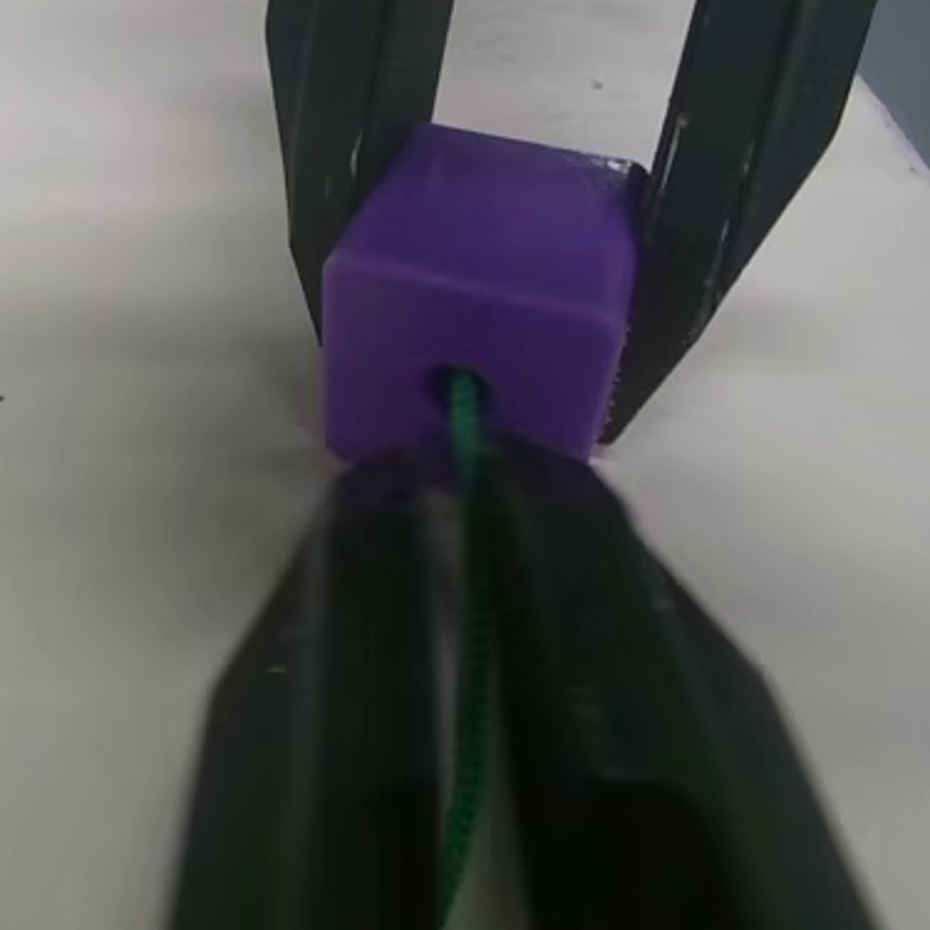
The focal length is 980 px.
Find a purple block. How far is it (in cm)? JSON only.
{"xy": [482, 261], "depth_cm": 9.2}
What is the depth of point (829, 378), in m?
0.13
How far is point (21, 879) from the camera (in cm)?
8.2
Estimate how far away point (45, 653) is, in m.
0.10
